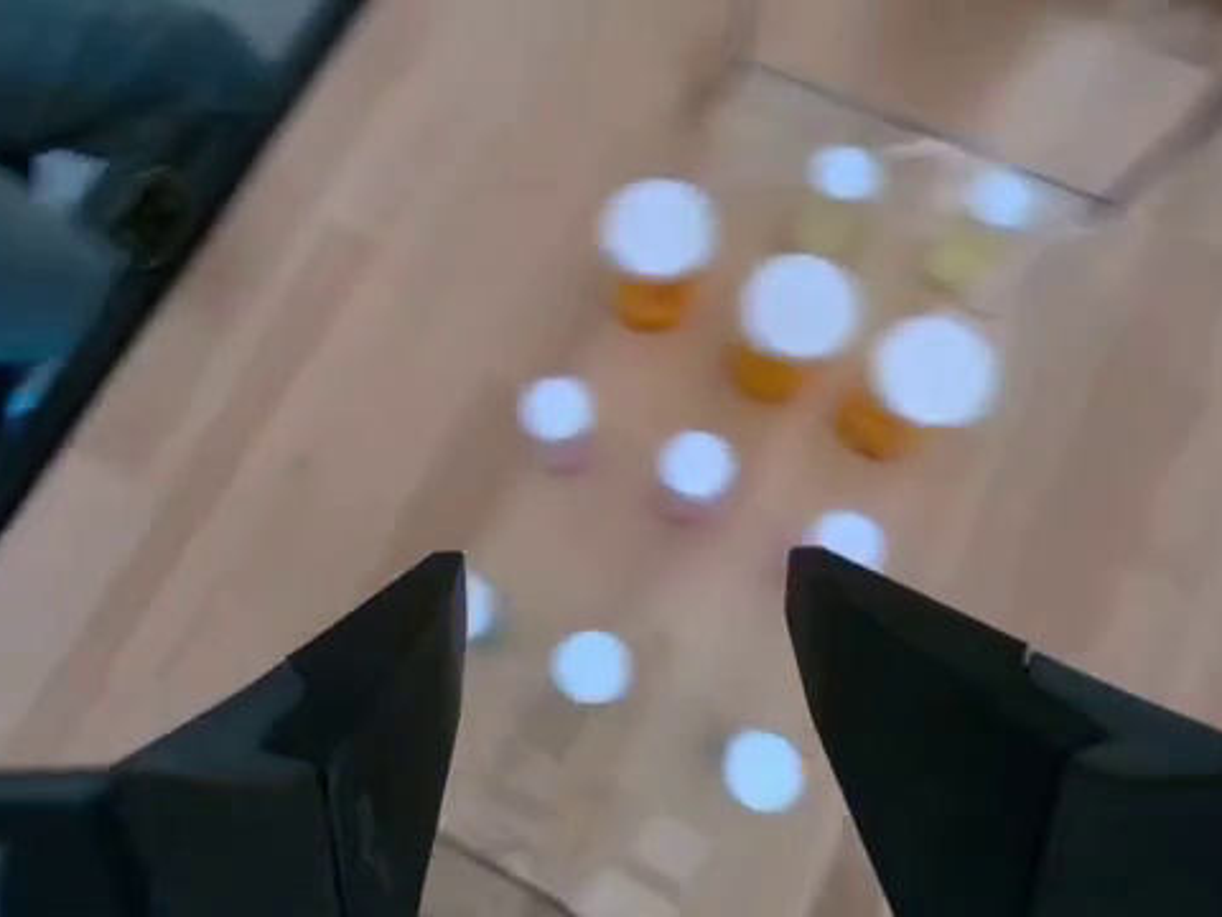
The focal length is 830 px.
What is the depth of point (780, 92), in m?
0.434
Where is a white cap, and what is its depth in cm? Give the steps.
Location: (798, 306)
Edge pixels: (743, 292), (857, 321)
Span in the image = √((857 - 743)² + (321 - 292)²) = 118 px
Physical span ≈ 4.6 cm
Distance = focal length · physical span / span in the image = 830 · 4.6 / 118 = 32.4 cm
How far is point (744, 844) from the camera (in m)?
0.334
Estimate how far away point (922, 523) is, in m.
0.368
